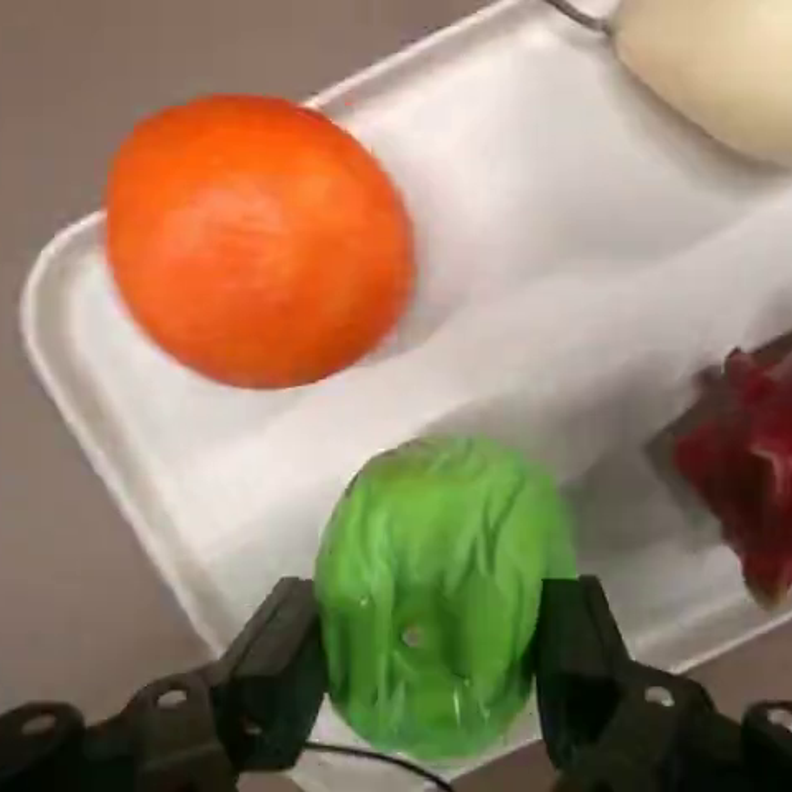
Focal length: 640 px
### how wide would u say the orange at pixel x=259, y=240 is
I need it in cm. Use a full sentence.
From the image, the width of the orange at pixel x=259, y=240 is estimated at 6.9 cm.

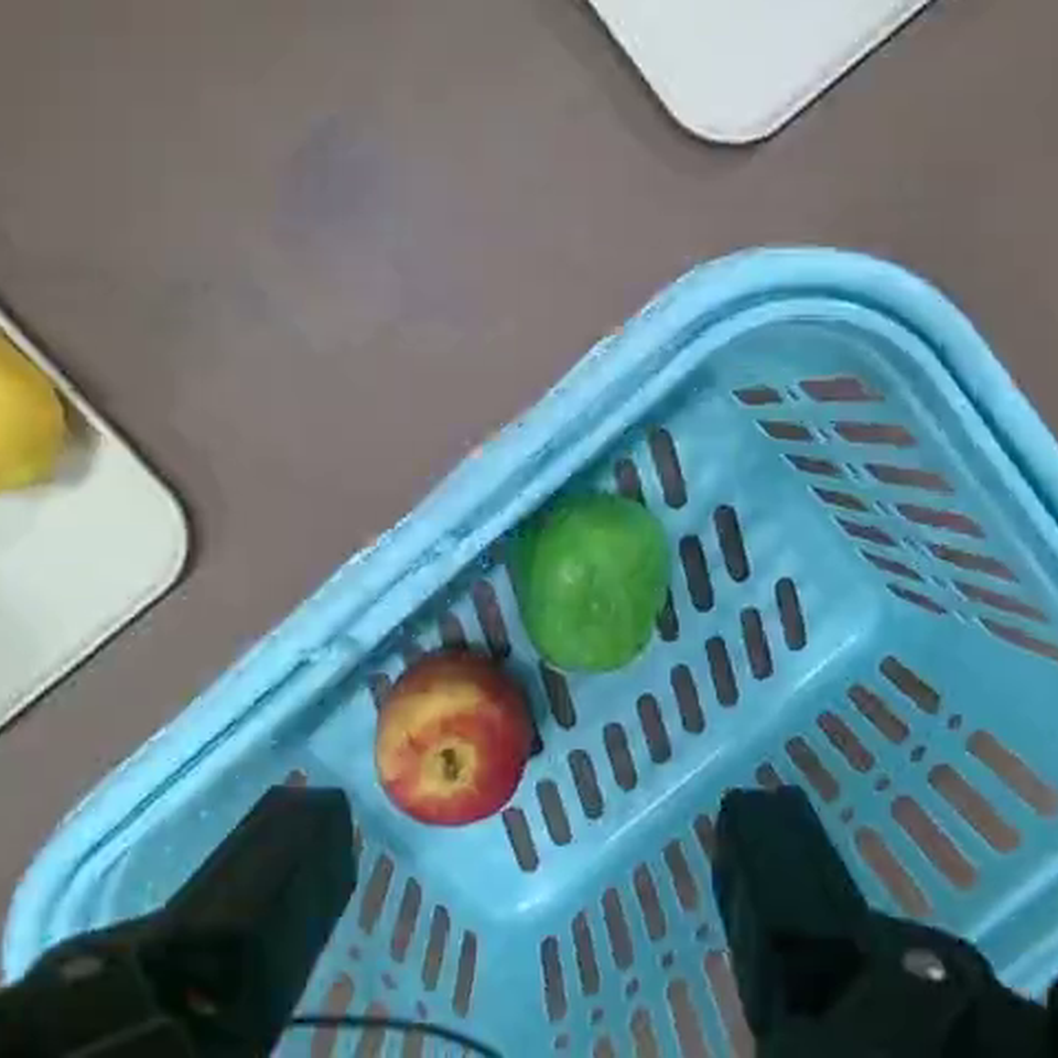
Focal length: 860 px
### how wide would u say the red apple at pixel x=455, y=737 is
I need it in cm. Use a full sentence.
From the image, the width of the red apple at pixel x=455, y=737 is estimated at 6.5 cm.

